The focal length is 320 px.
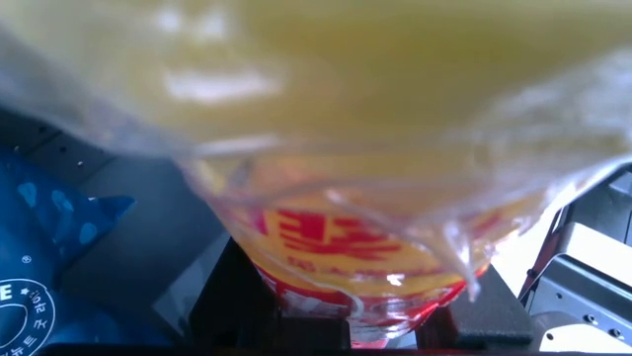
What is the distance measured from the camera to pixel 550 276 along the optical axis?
0.358 m

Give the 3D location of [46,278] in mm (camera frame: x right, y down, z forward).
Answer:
(-106, 38, 125)

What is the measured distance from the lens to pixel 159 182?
315mm

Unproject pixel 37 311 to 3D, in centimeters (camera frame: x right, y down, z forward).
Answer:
(-10.4, 4.8, 11.9)

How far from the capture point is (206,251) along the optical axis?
0.275m

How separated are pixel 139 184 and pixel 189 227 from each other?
75 millimetres

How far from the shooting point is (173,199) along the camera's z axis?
0.305m

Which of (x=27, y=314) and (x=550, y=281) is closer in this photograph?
(x=27, y=314)

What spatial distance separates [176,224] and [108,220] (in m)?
0.057

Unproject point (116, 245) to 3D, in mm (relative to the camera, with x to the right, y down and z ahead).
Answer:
(-174, 55, 279)

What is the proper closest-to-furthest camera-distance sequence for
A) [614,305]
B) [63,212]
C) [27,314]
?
[27,314] < [63,212] < [614,305]

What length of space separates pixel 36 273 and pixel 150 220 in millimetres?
176

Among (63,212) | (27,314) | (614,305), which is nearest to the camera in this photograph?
(27,314)

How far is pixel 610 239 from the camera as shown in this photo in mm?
359

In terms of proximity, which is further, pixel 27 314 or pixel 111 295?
pixel 111 295

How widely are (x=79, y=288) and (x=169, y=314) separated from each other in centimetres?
8.1

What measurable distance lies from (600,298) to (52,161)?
561 millimetres

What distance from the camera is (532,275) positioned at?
1.232 ft

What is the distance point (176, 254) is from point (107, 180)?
4.48 inches

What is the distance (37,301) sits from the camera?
0.391 ft

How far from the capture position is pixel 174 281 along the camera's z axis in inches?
10.35

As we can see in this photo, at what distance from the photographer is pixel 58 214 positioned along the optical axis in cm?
23.6
